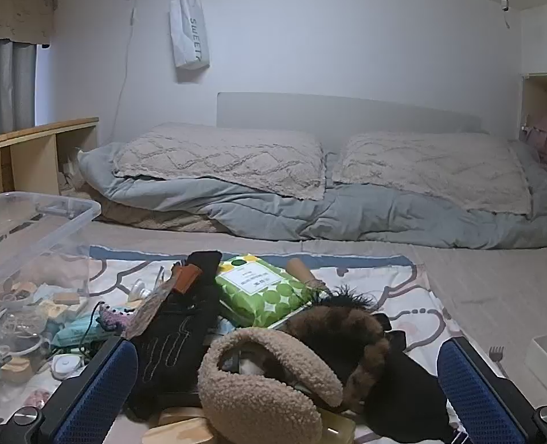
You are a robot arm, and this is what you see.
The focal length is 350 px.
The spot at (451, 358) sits 10 centimetres from the camera.
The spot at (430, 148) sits 108 centimetres from the camera.
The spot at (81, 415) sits 7 centimetres from the camera.
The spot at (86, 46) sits 130 centimetres from the camera.
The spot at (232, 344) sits 38 centimetres from the camera.
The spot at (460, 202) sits 98 centimetres from the camera.
